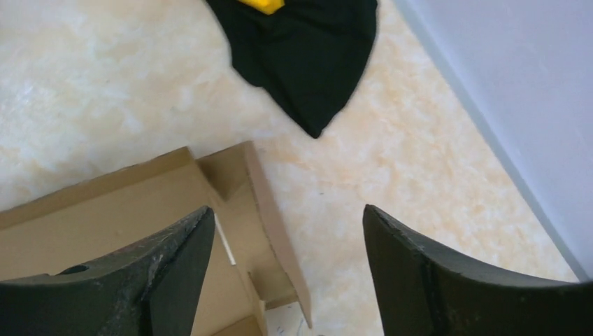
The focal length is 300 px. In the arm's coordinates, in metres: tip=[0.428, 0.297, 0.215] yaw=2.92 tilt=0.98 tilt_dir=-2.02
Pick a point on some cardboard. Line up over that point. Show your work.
Cardboard: at (62, 230)
Spot straight below the gripper: (234, 201)
Offset right in the picture: about -0.157 m
Offset up in the picture: about -0.027 m
Picture right, in the arm's axes = (cos(yaw), sin(yaw)) = (cos(2.92), sin(2.92)) = (-0.976, 0.220)
Picture up, in the arm's axes = (-sin(yaw), cos(yaw)) = (-0.220, -0.976)
Move = offset right * picture right + offset up * picture up = -0.157 * (-0.976, 0.220) + (-0.027) * (-0.220, -0.976) = (0.159, -0.008) m
Target = tip + move = (0.428, 0.297) + (0.159, -0.008) = (0.587, 0.289) m
Distance to move = sqrt(0.159^2 + (-0.008)^2) = 0.159 m
Lined up before moving (within 0.02 m)? 0.159 >= 0.02, so no
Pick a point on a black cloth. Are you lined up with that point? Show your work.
Black cloth: at (301, 47)
Spot straight below the gripper: (234, 201)
Offset right in the picture: about 0.067 m
Offset up in the picture: about 0.171 m
Picture right, in the arm's axes = (cos(yaw), sin(yaw)) = (cos(2.92), sin(2.92)) = (-0.976, 0.220)
Picture up, in the arm's axes = (-sin(yaw), cos(yaw)) = (-0.220, -0.976)
Move = offset right * picture right + offset up * picture up = 0.067 * (-0.976, 0.220) + 0.171 * (-0.220, -0.976) = (-0.103, -0.152) m
Target = tip + move = (0.428, 0.297) + (-0.103, -0.152) = (0.325, 0.145) m
Distance to move = sqrt((-0.103)^2 + (-0.152)^2) = 0.184 m
Lined up (within 0.02 m)? 0.184 >= 0.02, so no
